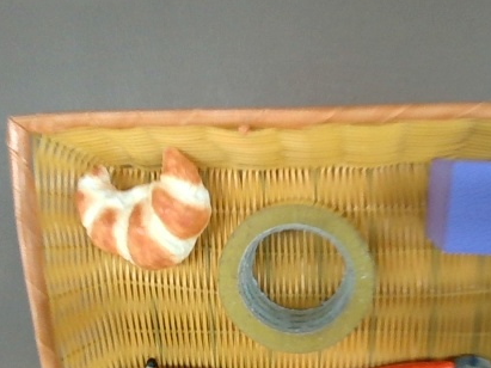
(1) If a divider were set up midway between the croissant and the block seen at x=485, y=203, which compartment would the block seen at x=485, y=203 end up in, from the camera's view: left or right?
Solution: right
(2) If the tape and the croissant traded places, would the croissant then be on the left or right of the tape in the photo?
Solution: right
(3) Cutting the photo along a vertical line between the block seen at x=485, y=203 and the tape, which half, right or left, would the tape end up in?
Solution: left
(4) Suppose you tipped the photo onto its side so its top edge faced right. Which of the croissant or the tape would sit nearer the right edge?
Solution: the croissant
